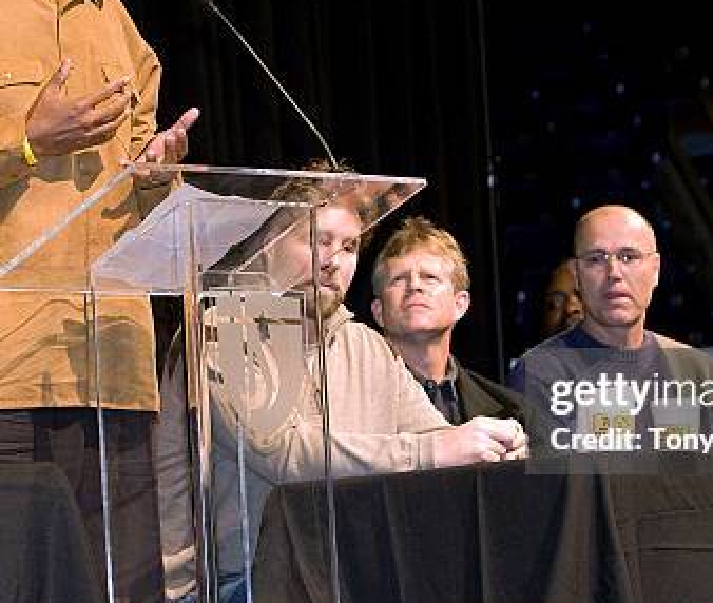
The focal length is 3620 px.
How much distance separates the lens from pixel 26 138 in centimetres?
470

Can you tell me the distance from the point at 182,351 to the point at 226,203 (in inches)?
10.6

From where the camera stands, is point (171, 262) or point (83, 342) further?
point (83, 342)

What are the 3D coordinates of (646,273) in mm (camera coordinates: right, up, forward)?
(540, 53, 6737)

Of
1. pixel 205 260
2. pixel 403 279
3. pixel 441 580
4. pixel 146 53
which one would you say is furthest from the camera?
pixel 403 279

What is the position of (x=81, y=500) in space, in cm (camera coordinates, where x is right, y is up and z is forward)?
(-37, -27, 484)

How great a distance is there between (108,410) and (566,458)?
1.85 feet

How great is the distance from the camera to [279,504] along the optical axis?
3.88 metres

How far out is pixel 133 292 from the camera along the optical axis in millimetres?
4015

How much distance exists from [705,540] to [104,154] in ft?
3.72

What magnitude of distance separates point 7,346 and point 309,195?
1.14 meters

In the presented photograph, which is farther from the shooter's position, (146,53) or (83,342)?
(146,53)

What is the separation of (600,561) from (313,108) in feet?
13.9

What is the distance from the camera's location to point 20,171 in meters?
4.82

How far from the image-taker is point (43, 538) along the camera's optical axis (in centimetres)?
326

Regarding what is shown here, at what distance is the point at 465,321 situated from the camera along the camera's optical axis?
8738 mm

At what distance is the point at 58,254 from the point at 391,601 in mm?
770

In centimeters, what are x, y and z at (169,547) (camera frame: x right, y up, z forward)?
(-20, -27, 397)

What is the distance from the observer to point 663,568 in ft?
14.7

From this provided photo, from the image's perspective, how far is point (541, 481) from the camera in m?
4.44

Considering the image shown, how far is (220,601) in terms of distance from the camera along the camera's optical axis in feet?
12.2

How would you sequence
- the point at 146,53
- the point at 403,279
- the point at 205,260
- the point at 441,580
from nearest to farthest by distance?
the point at 205,260 → the point at 441,580 → the point at 146,53 → the point at 403,279

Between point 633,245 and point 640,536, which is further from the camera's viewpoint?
point 633,245
